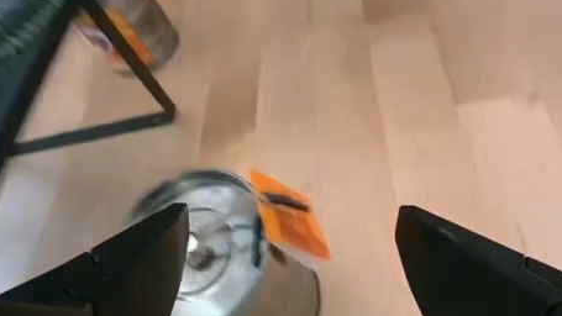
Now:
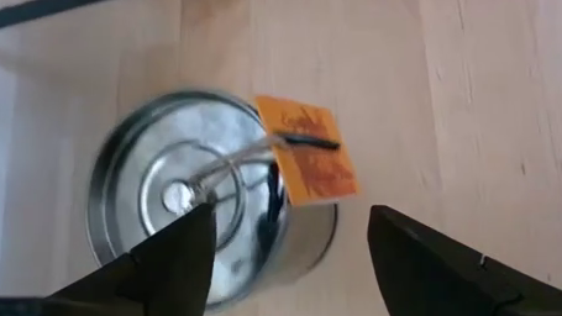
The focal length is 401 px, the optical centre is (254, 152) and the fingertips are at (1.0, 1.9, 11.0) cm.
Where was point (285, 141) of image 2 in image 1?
[269, 200]
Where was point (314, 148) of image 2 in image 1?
[290, 209]
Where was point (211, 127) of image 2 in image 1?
[217, 200]
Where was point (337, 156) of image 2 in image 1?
[308, 218]
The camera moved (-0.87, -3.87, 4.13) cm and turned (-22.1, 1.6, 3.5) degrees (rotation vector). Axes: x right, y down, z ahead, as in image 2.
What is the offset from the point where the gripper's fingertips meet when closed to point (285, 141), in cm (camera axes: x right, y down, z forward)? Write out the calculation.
In image 1: (269, 200)
Lens distortion: small
Without the rotation = (269, 200) rotated by (22.1, -1.6, -3.5) degrees = (256, 42)
Shift in y = 42 - 141 = -99 px
Pixels from centre = 42 - 152 = -110 px
Depth = (focal length · move down - pixels from centre · move ahead) / shift = (401 · (-3.87) - (-110) · 4.13) / (-99) = (-1551.87 - (-454.3)) / (-99) = -1097.57 / (-99) = 11.1 cm
Right of the camera = (x - centre x) · depth / focal length = (285 - 254) · 11.1 / 401 = 0.9 cm
Down from the camera = (y - centre y) · depth / focal length = (141 - 152) · 11.1 / 401 = -0.3 cm
From the fingertips = (right, down, depth) - fingertips = (0.9, -0.3, 11.1) - (1.0, 1.9, 11.0) = (-0.1, -2.2, 0.1) cm
If I closed now, would that point be between the fingertips? no
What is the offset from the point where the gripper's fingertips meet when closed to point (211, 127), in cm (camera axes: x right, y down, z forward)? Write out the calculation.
In image 1: (217, 200)
Lens distortion: small
Without the rotation = (217, 200) rotated by (22.1, -1.6, -3.5) degrees = (203, 45)
Shift in y = 45 - 127 = -82 px
Pixels from centre = 45 - 152 = -107 px
Depth = (focal length · move down - pixels from centre · move ahead) / shift = (401 · (-3.87) - (-107) · 4.13) / (-82) = (-1551.87 - (-441.91)) / (-82) = -1109.96 / (-82) = 13.5 cm
Right of the camera = (x - centre x) · depth / focal length = (211 - 254) · 13.5 / 401 = -1.4 cm
Down from the camera = (y - centre y) · depth / focal length = (127 - 152) · 13.5 / 401 = -0.8 cm
From the fingertips = (right, down, depth) - fingertips = (-1.4, -0.8, 13.5) - (1.0, 1.9, 11.0) = (-2.4, -2.7, 2.5) cm
If I closed now, would that point be between the fingertips? no
